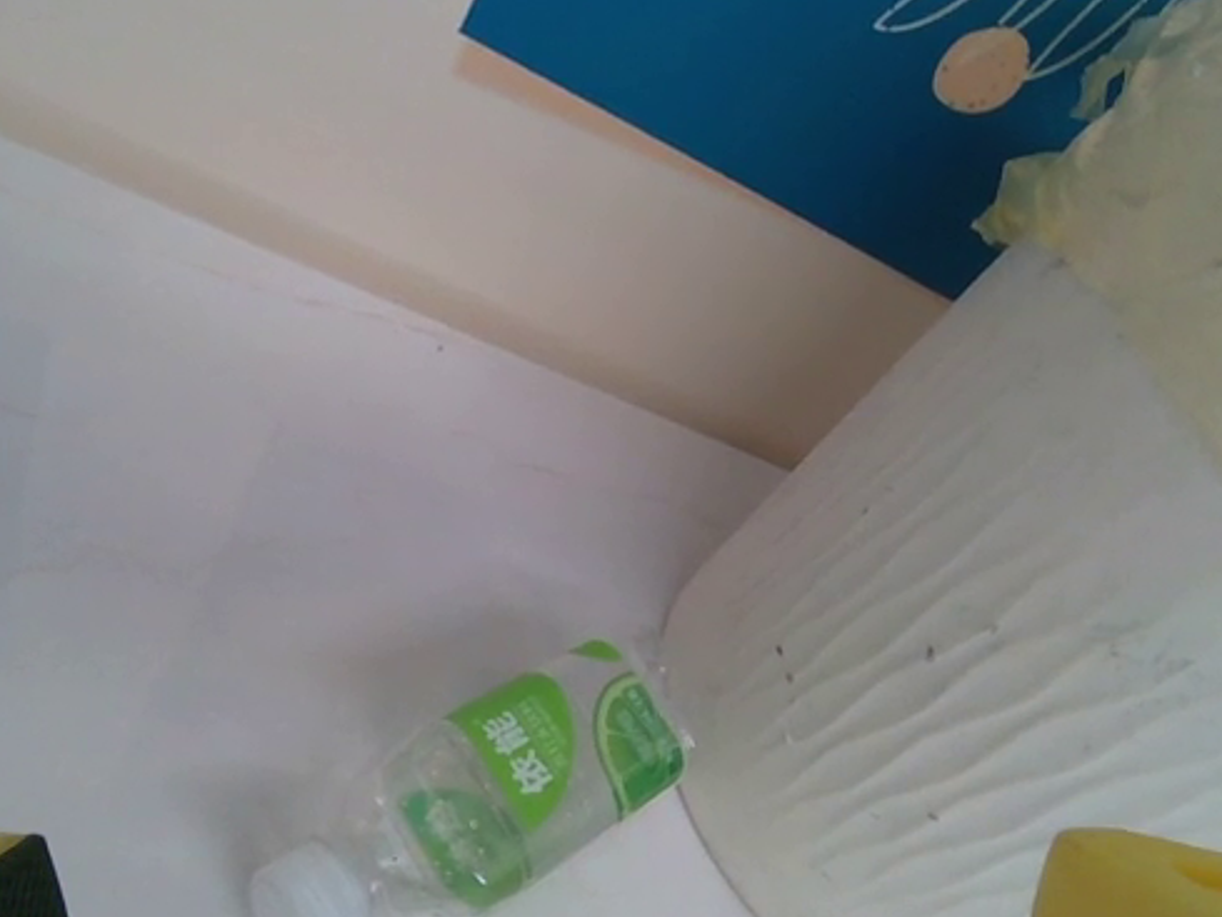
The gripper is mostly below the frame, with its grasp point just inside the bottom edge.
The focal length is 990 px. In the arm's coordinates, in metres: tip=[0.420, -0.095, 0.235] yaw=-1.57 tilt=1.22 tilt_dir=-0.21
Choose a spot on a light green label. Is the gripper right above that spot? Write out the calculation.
Light green label: at (516, 793)
Where the gripper would land: below the picture
Gap right in the picture ≈ 0.079 m
Gap up in the picture ≈ 0.093 m
Picture right, in the arm's axes = (cos(yaw), sin(yaw)) = (cos(-1.57), sin(-1.57)) = (0.001, -1.000)
Picture up, in the arm's axes = (-sin(yaw), cos(yaw)) = (1.000, 0.001)
Move = gap right × picture right + gap up × picture up = 0.079 × (0.001, -1.000) + 0.093 × (1.000, 0.001) = (0.093, -0.079) m
Goal = tip + move = (0.420, -0.095) + (0.093, -0.079) = (0.513, -0.174) m
Distance to move = √(0.093² + (-0.079)²) = 0.122 m
Lined up (within 0.02 m)? 0.122 ≥ 0.02, so no
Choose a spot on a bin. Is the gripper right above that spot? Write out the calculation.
Bin: at (978, 643)
Where the gripper would land: below the picture
Gap right in the picture ≈ 0.180 m
Gap up in the picture ≈ 0.122 m
Picture right, in the arm's axes = (cos(yaw), sin(yaw)) = (cos(-1.57), sin(-1.57)) = (0.001, -1.000)
Picture up, in the arm's axes = (-sin(yaw), cos(yaw)) = (1.000, 0.001)
Move = gap right × picture right + gap up × picture up = 0.180 × (0.001, -1.000) + 0.122 × (1.000, 0.001) = (0.122, -0.180) m
Goal = tip + move = (0.420, -0.095) + (0.122, -0.180) = (0.542, -0.275) m
Distance to move = √(0.122² + (-0.180)²) = 0.217 m
Lined up (within 0.02 m)? 0.217 ≥ 0.02, so no
